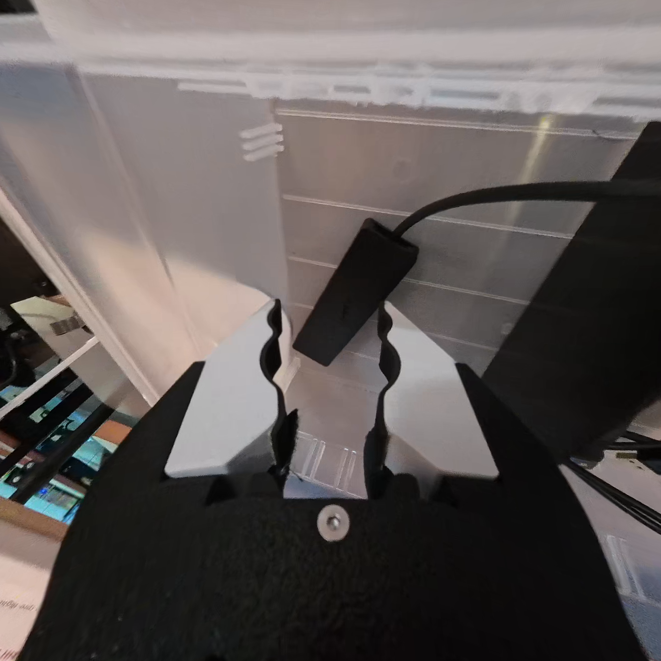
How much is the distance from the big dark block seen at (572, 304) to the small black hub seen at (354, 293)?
10.3 centimetres
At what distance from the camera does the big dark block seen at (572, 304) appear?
12.9 centimetres
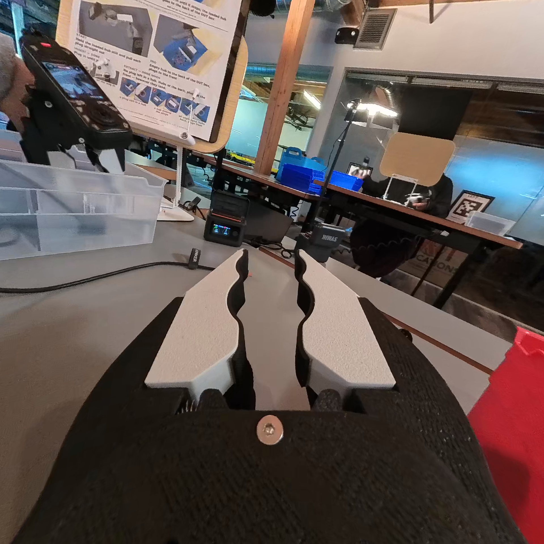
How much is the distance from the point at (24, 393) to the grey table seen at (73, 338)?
4.7 centimetres
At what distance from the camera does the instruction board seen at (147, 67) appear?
43.1 centimetres
